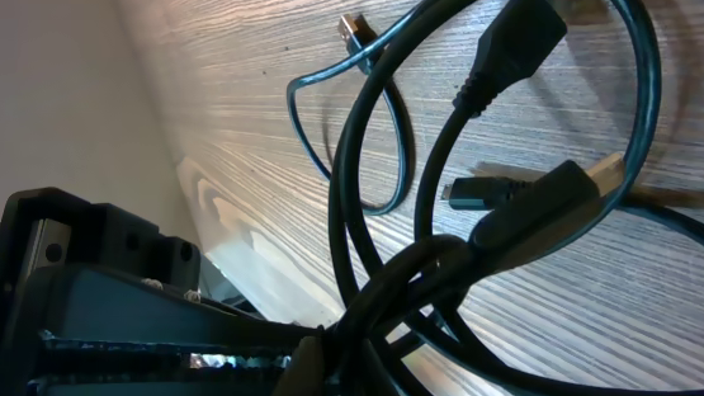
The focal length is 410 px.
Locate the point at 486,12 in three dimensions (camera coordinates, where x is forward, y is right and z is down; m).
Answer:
(0.163, 0.052, -0.073)

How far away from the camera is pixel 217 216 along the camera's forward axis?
64.2 centimetres

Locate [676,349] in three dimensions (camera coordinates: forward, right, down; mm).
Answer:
(152, 119, 56)

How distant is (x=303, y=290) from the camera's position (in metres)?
0.448

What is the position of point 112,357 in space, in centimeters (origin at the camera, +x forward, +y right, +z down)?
(10.1, -6.1, 4.1)

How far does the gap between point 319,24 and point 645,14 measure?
175mm

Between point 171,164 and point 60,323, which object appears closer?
point 60,323

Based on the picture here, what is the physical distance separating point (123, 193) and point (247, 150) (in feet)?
1.394

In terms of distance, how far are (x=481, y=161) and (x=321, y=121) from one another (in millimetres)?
132

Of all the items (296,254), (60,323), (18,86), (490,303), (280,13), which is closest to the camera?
(60,323)

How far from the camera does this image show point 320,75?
26.6 cm

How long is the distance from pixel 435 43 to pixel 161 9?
422 mm

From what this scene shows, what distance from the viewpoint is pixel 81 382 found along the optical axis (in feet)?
0.314

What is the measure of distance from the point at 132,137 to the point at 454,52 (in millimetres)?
685

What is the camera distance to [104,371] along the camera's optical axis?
101 millimetres

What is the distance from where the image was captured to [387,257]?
28.6 cm

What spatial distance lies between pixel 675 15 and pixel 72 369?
190 millimetres

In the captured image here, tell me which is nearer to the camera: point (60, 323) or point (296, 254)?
point (60, 323)

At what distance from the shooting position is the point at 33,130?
0.622 metres

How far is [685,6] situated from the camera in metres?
0.117

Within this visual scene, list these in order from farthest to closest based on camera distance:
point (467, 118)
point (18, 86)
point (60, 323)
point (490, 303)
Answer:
point (18, 86) → point (490, 303) → point (467, 118) → point (60, 323)

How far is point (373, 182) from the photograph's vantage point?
267 millimetres

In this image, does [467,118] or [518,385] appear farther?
[467,118]
